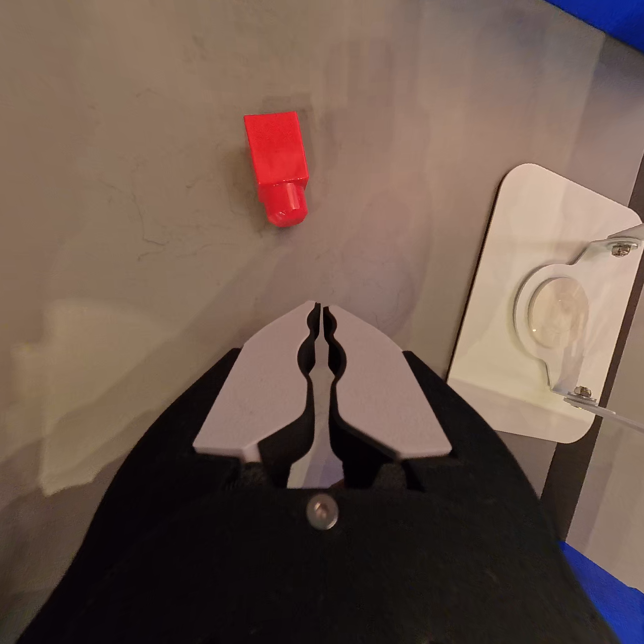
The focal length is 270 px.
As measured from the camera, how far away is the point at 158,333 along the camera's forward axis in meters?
0.181

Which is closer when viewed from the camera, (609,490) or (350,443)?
(350,443)

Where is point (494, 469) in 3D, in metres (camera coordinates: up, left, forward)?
(-0.033, -0.039, 0.061)

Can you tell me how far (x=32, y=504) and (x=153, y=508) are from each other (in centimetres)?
20.9

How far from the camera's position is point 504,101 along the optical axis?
220 mm

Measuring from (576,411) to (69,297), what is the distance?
1.385 ft

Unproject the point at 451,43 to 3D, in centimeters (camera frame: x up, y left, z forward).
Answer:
(21.4, -9.9, 20.7)

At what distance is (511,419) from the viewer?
0.796 feet

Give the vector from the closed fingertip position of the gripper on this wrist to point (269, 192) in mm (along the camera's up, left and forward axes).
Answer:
(72, 33, 20)

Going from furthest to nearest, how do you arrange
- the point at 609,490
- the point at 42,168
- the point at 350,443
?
1. the point at 609,490
2. the point at 42,168
3. the point at 350,443

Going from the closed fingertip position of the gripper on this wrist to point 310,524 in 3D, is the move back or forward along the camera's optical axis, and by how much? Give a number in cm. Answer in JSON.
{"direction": "back", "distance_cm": 9.6}

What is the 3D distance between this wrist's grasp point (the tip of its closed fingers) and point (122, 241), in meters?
0.138

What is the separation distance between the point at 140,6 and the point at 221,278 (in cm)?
16.8

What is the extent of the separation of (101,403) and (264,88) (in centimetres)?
23.6

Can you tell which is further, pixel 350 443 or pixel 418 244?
pixel 418 244

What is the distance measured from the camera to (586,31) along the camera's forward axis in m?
0.230

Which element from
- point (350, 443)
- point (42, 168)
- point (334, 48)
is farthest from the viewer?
point (334, 48)

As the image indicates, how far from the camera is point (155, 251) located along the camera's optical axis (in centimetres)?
17.7

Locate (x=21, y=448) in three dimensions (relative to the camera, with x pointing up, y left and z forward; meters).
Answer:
(-0.080, 0.188, 0.169)

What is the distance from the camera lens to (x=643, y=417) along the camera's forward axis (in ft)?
0.925

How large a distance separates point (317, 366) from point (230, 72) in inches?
8.18

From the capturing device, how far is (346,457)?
0.246 ft

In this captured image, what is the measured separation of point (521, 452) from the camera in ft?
0.828

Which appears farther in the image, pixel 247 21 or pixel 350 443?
pixel 247 21

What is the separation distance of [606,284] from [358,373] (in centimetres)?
30.4

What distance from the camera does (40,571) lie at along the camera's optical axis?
0.177 metres

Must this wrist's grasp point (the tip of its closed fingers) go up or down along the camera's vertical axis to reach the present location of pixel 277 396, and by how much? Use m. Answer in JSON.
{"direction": "down", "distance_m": 0.029}
